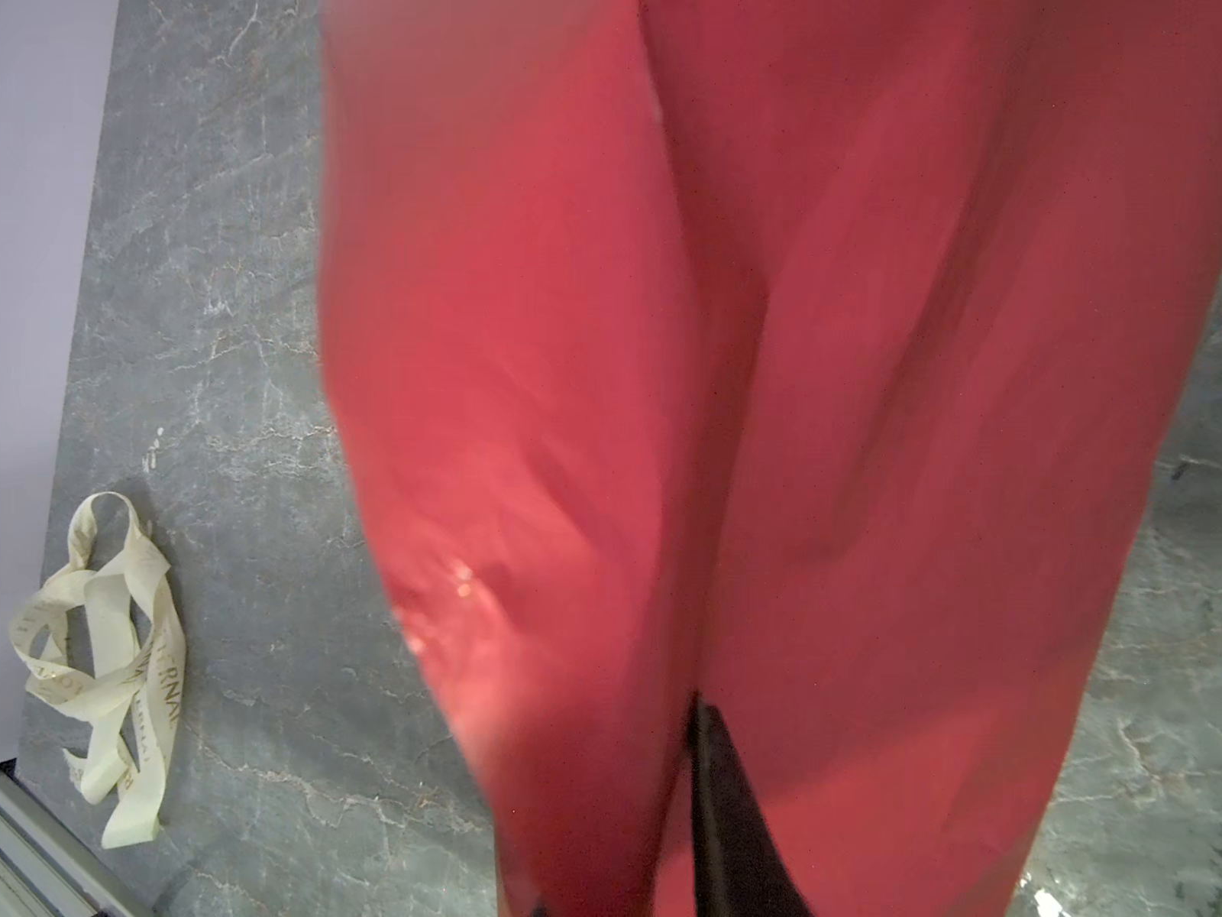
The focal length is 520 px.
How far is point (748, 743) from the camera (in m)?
0.172
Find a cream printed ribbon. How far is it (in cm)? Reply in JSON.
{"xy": [134, 685], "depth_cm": 34.8}
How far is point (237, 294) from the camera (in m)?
0.345
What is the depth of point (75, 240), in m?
0.445
